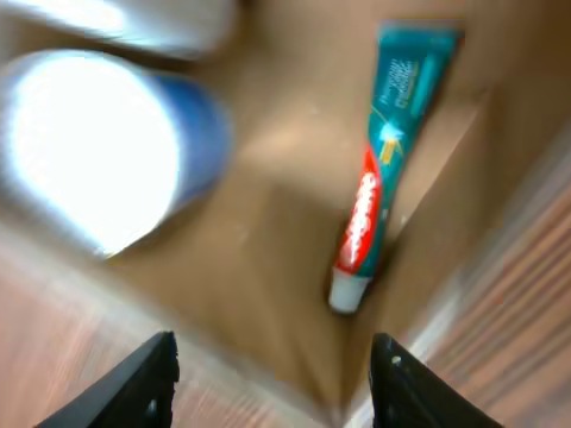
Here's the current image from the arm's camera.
The vector from point (123,224) to the white lid near (98,148) has a length of 3 cm.
Along the camera's viewing axis, the box floor near (275,226) is 23 cm out.
Measured from the camera, point (234,197) is 23 cm away.
In this image, point (277,271) is behind point (137,76) by roughly 9 cm.
From the lens, the white lid near (98,148) is about 15 cm away.
Along the camera's viewing axis, point (428,130) is 20 cm out.
Of point (305,371) and point (500,274), the camera is farther from point (500,274).
